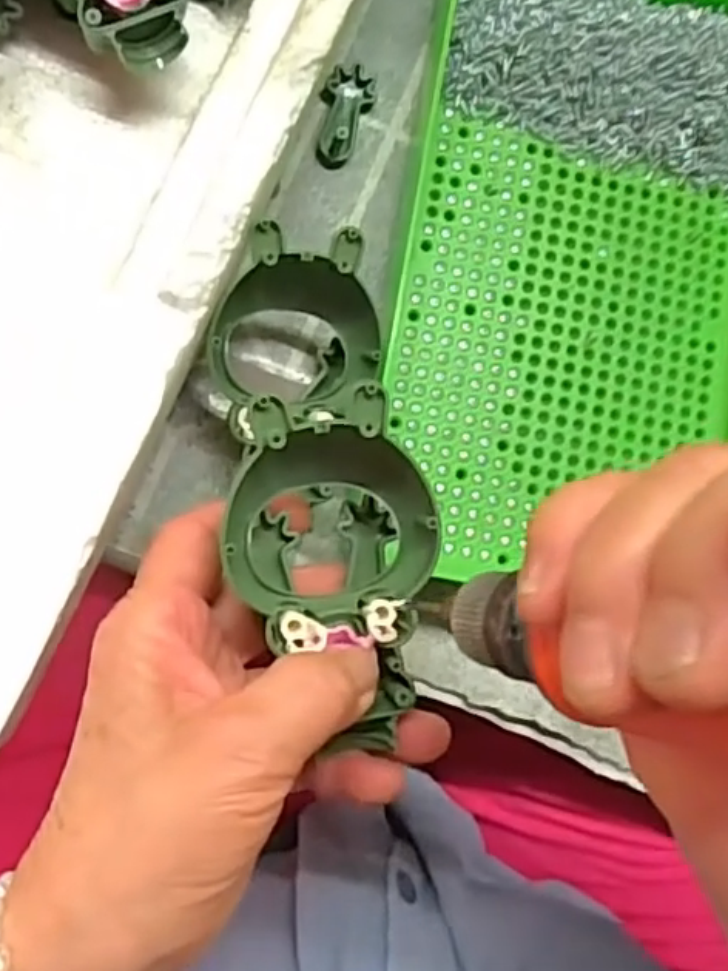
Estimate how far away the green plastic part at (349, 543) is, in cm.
25.3
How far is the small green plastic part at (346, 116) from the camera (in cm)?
33.8
